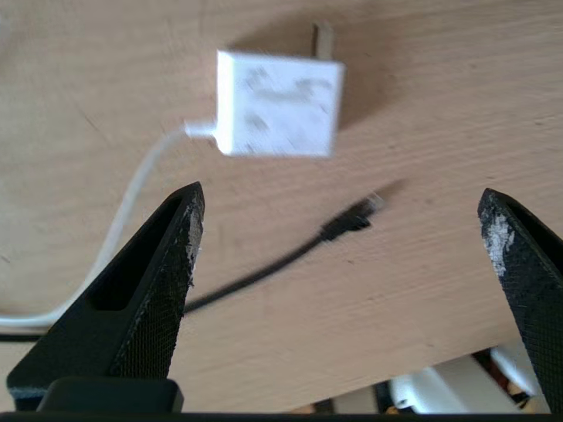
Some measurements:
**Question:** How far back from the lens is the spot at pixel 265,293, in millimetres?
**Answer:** 245 millimetres.

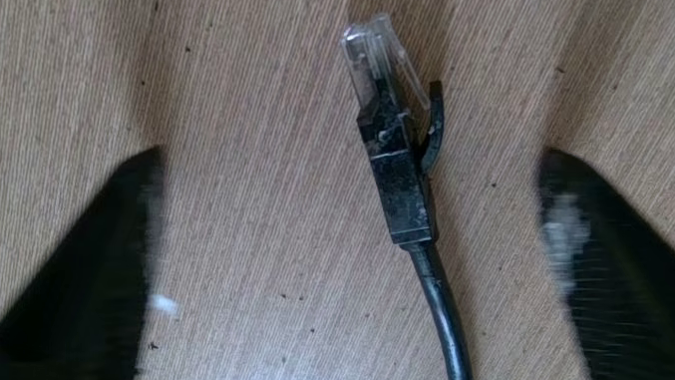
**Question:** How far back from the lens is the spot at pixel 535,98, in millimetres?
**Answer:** 122 millimetres.

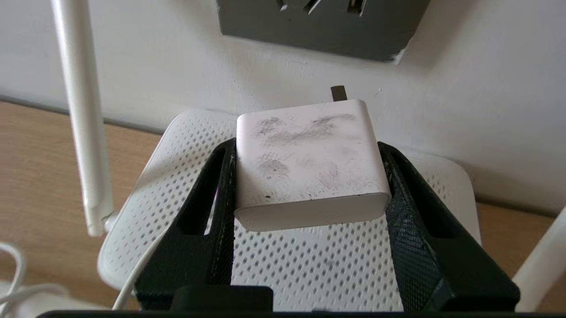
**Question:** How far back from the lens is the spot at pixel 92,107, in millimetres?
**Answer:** 127 millimetres.

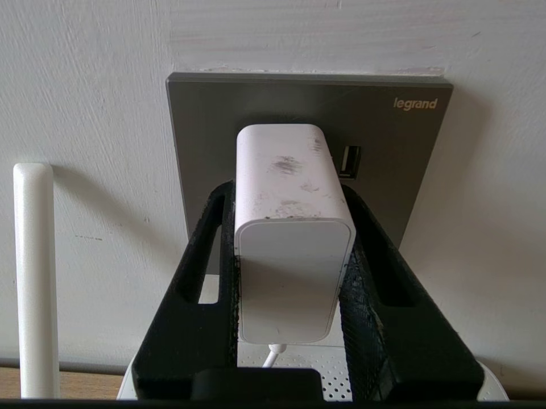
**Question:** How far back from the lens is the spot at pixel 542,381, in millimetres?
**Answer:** 227 millimetres.

